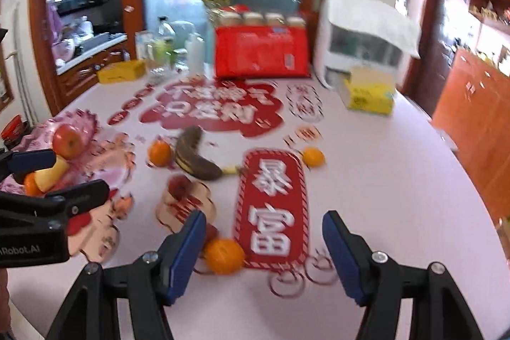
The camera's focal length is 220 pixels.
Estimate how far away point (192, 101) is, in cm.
49.8
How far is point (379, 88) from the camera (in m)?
0.492
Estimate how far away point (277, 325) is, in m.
0.169
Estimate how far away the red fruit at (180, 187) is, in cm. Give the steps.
True span ≈ 3.1 cm
Opposite edges: (170, 177), (187, 194)
Apparent span = √((187 − 170)² + (194 − 177)²) = 24 px
Depth = focal length × true span ÷ apparent span = 220 × 3.1 ÷ 24 = 28.4 cm
